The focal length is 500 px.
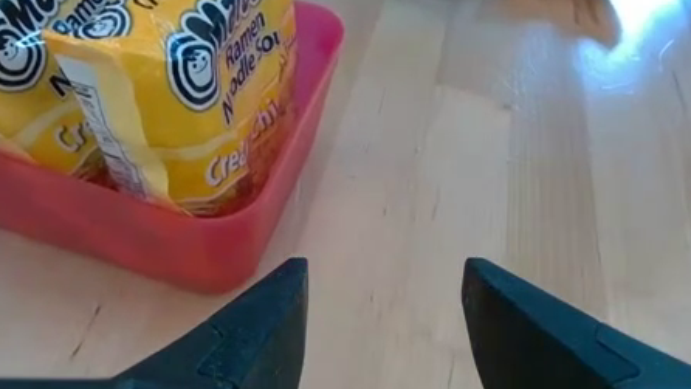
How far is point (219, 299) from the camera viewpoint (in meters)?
0.21

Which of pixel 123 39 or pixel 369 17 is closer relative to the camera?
pixel 123 39

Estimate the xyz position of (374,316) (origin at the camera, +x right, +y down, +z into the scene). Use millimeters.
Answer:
(12, 51, 212)

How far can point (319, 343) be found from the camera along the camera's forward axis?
20.1cm

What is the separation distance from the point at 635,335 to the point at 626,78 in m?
0.20

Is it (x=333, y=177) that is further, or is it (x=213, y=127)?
(x=333, y=177)

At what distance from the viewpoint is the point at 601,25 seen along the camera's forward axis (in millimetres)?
380

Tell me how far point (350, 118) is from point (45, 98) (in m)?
0.16

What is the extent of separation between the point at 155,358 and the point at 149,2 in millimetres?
106

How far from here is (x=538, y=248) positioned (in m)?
0.24

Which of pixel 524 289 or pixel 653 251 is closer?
pixel 524 289

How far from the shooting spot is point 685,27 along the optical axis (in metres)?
0.40

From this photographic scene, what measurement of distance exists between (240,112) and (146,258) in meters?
0.07

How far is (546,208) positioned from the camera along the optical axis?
0.26 meters

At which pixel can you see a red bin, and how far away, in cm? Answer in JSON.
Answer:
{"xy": [194, 240], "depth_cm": 16.4}

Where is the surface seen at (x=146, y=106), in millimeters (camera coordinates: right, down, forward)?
(-52, -23, 129)

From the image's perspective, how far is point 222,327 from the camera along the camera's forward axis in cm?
7.2

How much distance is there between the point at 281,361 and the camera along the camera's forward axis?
0.08 metres
